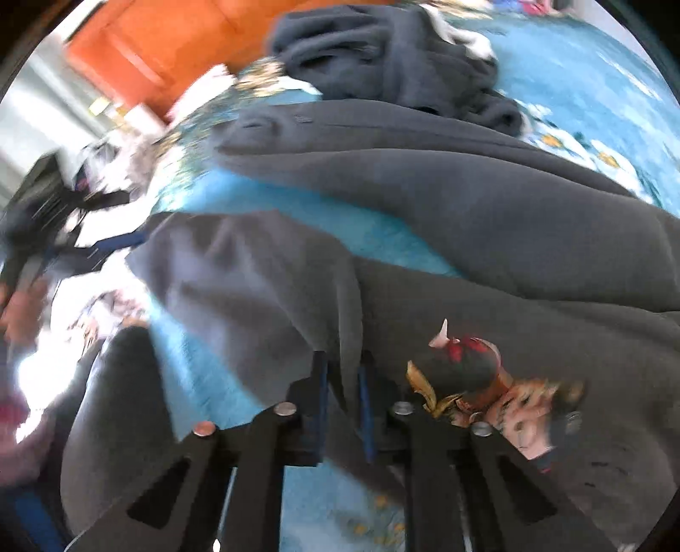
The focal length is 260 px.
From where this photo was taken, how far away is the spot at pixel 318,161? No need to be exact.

191 millimetres.

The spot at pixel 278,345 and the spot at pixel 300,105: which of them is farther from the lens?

The spot at pixel 300,105.

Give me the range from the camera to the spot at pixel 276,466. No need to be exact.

54 millimetres.

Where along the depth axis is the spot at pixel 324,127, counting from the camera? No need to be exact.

225 millimetres.

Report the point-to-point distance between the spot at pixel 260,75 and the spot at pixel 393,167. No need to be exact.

584 millimetres.

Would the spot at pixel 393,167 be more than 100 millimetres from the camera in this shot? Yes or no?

Yes.

